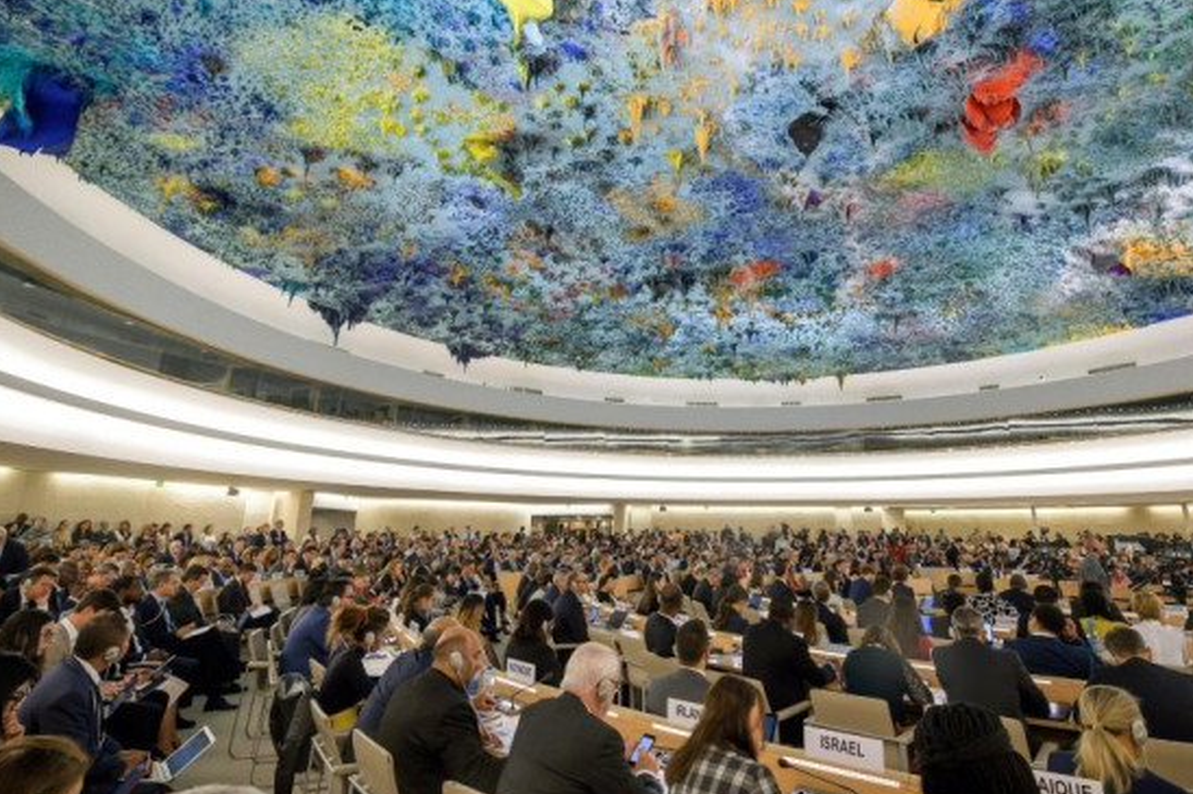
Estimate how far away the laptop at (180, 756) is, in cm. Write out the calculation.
Opposite edges: (154, 779), (213, 732)
True span ≈ 31.5 cm
Span in pixels = √((213 - 154)² + (779 - 732)²) = 75 px
Focal length ≈ 670 px
Depth = focal length × true span / span in pixels = 670 × 31.5 / 75 = 281.4 cm
